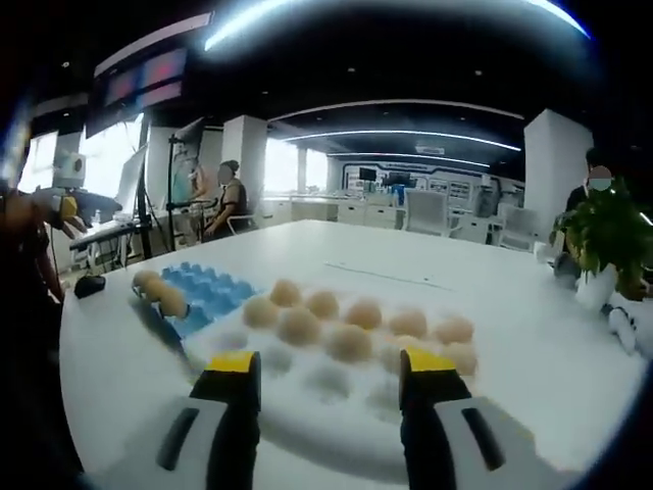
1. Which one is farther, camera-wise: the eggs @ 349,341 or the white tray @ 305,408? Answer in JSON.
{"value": "eggs"}
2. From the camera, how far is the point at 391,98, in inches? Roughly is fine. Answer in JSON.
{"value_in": 118}
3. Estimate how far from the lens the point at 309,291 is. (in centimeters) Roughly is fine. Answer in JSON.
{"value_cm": 27}
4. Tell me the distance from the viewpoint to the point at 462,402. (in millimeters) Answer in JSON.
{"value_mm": 50}
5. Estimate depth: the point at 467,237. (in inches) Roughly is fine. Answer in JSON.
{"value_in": 79}
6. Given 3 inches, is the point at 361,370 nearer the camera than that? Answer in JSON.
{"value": false}
